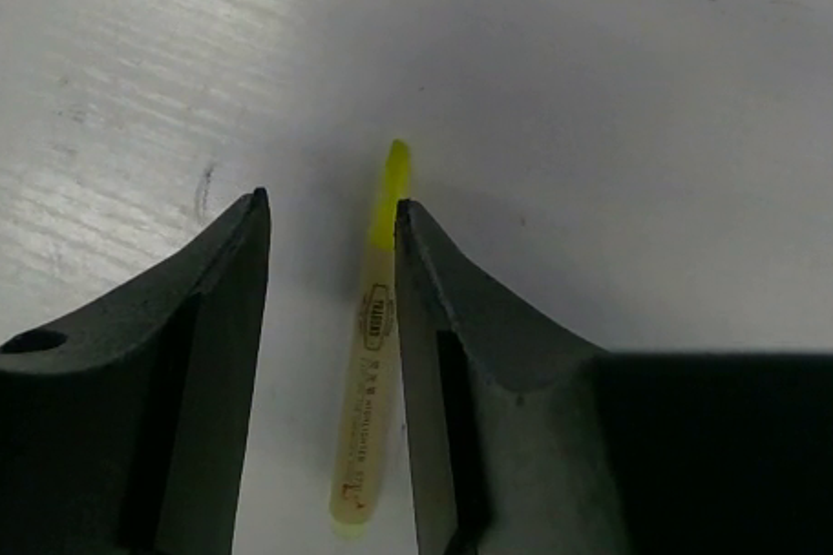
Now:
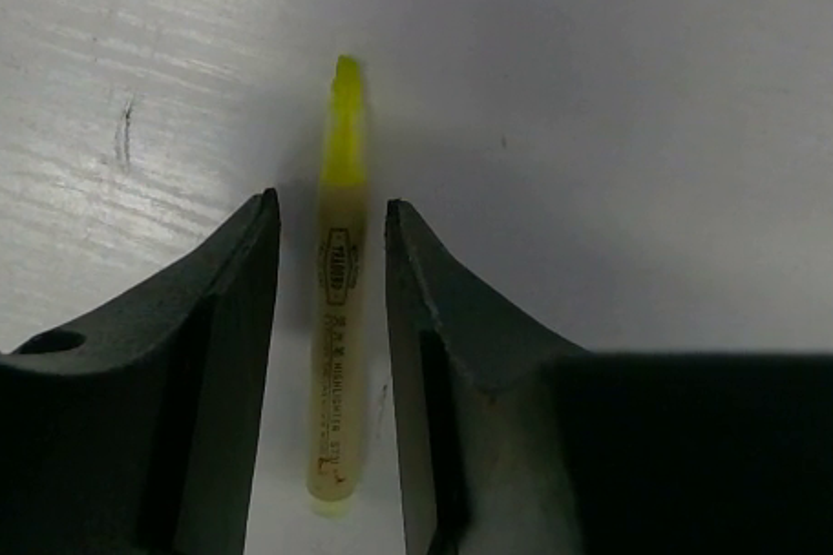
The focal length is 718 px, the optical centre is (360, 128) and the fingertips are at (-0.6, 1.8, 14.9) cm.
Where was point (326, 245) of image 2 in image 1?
[368, 298]
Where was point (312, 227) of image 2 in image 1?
[358, 283]
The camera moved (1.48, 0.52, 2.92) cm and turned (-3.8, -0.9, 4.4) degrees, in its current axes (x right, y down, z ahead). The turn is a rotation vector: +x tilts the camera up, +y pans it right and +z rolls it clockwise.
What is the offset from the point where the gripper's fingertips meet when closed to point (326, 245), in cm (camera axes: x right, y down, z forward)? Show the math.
Same point in image 1: (368, 298)
Lens distortion: small
With the camera's turn undone = (368, 298) rotated by (3.8, 0.9, -4.4) degrees = (390, 247)
Parallax in x = 390 − 326 = 64 px
Pixels from centre = 390 − 360 = 30 px
Depth = (focal length × move right − pixels from centre × move ahead) ÷ parallax = (718 × 1.48 − 30 × 2.92) ÷ 64 = (1062.64 − 87.6) ÷ 64 = 975.04 ÷ 64 = 15.2 cm
Right of the camera = (x − centre x) × depth ÷ focal length = (326 − 360) × 15.2 ÷ 718 = -0.7 cm
Down from the camera = (y − centre y) × depth ÷ focal length = (245 − 128) × 15.2 ÷ 718 = 2.5 cm
From the fingertips = (right, down, depth) − fingertips = (-0.7, 2.5, 15.2) − (-0.6, 1.8, 14.9) = (-0.1, 0.7, 0.3) cm
Would closing now pinch that exact spot? yes
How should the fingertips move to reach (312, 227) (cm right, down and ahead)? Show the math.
Same point in image 1: (358, 283)
Lens distortion: small
With the camera's turn undone = (358, 283) rotated by (3.8, 0.9, -4.4) degrees = (379, 233)
Parallax in x = 379 − 312 = 67 px
Pixels from centre = 379 − 360 = 19 px
Depth = (focal length × move right − pixels from centre × move ahead) ÷ parallax = (718 × 1.48 − 19 × 2.92) ÷ 67 = (1062.64 − 55.48) ÷ 67 = 1007.16 ÷ 67 = 15.0 cm
Right of the camera = (x − centre x) × depth ÷ focal length = (312 − 360) × 15.0 ÷ 718 = -1.0 cm
Down from the camera = (y − centre y) × depth ÷ focal length = (227 − 128) × 15.0 ÷ 718 = 2.1 cm
From the fingertips = (right, down, depth) − fingertips = (-1.0, 2.1, 15.0) − (-0.6, 1.8, 14.9) = (-0.4, 0.3, 0.1) cm
Would closing now pinch that exact spot? yes
